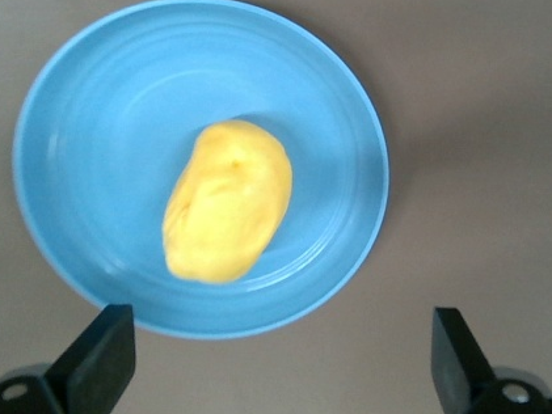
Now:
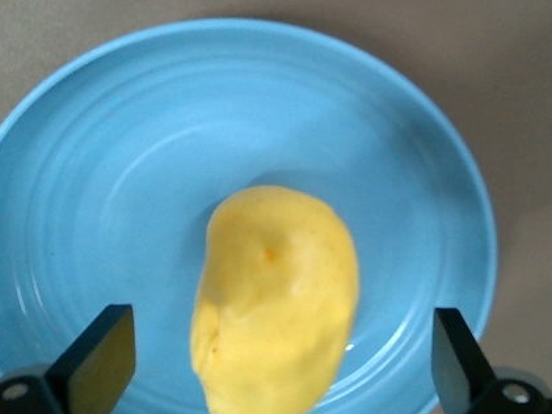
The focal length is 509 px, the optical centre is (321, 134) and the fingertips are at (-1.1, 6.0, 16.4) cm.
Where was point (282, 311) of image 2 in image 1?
[235, 201]
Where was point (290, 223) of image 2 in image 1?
[254, 147]
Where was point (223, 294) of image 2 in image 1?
[198, 182]
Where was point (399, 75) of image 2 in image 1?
[350, 73]
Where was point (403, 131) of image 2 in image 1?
[346, 114]
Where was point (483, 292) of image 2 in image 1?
[369, 237]
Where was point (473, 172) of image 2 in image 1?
[384, 156]
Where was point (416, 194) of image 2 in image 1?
[344, 162]
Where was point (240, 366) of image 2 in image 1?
[198, 230]
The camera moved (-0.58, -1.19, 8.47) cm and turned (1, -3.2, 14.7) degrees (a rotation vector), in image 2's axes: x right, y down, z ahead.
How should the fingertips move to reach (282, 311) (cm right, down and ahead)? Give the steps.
Match in image 1: (235, 201)
Lens distortion: small
With the camera's turn undone = (235, 201) rotated by (-1, 3.2, -14.7) degrees = (284, 225)
Parallax in y = 225 − 311 = -86 px
Pixels from centre = 225 − 134 = 91 px
Depth = (focal length × move down − pixels from centre × move ahead) / parallax = (509 × (-1.19) − 91 × 8.47) / (-86) = (-605.71 − 770.77) / (-86) = -1376.48 / (-86) = 16.0 cm
Right of the camera = (x − centre x) × depth / focal length = (282 − 321) × 16.0 / 509 = -1.2 cm
Down from the camera = (y − centre y) × depth / focal length = (311 − 134) × 16.0 / 509 = 5.6 cm
Offset = (right, down, depth) − fingertips = (-1.2, 5.6, 16.0) − (-1.1, 6.0, 16.4) = (-0.1, -0.4, -0.4) cm
Between the fingers? yes
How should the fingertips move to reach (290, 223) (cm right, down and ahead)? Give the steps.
Match in image 1: (254, 147)
Lens distortion: small
With the camera's turn undone = (254, 147) rotated by (-1, 3.2, -14.7) degrees = (289, 169)
Parallax in y = 169 − 223 = -54 px
Pixels from centre = 169 − 134 = 35 px
Depth = (focal length × move down − pixels from centre × move ahead) / parallax = (509 × (-1.19) − 35 × 8.47) / (-54) = (-605.71 − 296.45) / (-54) = -902.16 / (-54) = 16.7 cm
Right of the camera = (x − centre x) × depth / focal length = (290 − 321) × 16.7 / 509 = -1.0 cm
Down from the camera = (y − centre y) × depth / focal length = (223 − 134) × 16.7 / 509 = 2.9 cm
Offset = (right, down, depth) − fingertips = (-1.0, 2.9, 16.7) − (-1.1, 6.0, 16.4) = (0.1, -3.1, 0.3) cm
Between the fingers? no
